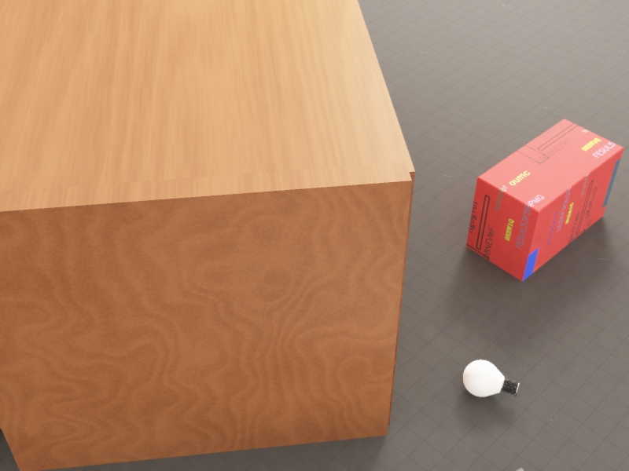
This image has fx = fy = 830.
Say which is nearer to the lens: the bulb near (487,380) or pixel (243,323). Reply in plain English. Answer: Between the bulb near (487,380) and pixel (243,323), the one that comes first in depth is pixel (243,323).
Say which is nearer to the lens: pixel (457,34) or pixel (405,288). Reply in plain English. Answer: Between pixel (457,34) and pixel (405,288), the one that comes first in depth is pixel (405,288).
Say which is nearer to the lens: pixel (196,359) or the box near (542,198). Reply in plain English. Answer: Between pixel (196,359) and the box near (542,198), the one that comes first in depth is pixel (196,359).
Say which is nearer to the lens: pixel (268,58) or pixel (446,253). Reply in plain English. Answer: Between pixel (268,58) and pixel (446,253), the one that comes first in depth is pixel (268,58).
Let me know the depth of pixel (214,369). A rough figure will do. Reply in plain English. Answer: Along the camera's viewing axis, pixel (214,369) is 53 centimetres out.
